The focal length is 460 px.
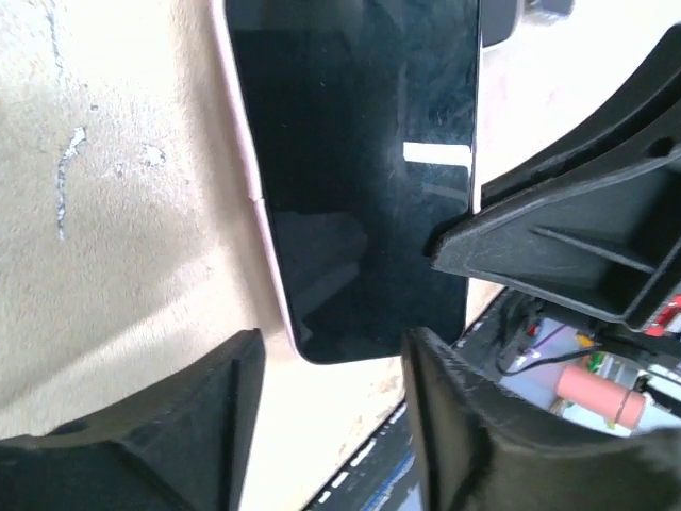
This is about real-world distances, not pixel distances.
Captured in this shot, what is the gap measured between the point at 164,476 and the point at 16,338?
7.8cm

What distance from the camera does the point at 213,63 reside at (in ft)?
0.47

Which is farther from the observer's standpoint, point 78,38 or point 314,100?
point 314,100

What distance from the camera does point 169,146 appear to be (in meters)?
0.14

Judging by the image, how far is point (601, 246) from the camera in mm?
163

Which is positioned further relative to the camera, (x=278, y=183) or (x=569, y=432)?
(x=278, y=183)

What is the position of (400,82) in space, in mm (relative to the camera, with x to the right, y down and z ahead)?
(18, -52, 138)

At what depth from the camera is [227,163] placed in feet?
0.52

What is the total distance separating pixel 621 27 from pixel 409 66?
1.489ft

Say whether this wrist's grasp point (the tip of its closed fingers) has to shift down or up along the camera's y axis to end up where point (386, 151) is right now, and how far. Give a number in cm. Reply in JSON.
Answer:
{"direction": "up", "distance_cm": 6.0}

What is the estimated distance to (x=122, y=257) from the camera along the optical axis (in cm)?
14.2

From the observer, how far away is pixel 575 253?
16.9cm

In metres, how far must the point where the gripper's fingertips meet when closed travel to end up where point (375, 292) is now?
0.03

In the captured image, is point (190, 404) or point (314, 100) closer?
point (190, 404)

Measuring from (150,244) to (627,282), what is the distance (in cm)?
17.1

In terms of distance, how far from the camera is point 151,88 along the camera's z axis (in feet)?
0.43

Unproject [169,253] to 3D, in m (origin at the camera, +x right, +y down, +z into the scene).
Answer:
(-0.056, 0.000, 0.153)

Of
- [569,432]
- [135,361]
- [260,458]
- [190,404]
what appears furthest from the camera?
[260,458]

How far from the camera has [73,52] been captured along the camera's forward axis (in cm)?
11.5

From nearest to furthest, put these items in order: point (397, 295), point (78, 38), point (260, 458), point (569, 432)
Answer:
1. point (569, 432)
2. point (78, 38)
3. point (397, 295)
4. point (260, 458)

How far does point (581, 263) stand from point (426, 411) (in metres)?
0.10

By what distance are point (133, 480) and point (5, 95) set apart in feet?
0.31

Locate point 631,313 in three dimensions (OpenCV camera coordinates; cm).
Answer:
(11.0, 2.2, 16.8)

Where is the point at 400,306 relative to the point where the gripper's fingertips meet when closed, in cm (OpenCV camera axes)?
(2.5, -0.7, 3.2)

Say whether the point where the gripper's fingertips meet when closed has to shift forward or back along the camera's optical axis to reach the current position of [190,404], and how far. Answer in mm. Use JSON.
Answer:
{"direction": "back", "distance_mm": 61}

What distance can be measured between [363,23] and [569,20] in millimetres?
300

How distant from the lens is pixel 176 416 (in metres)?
0.08
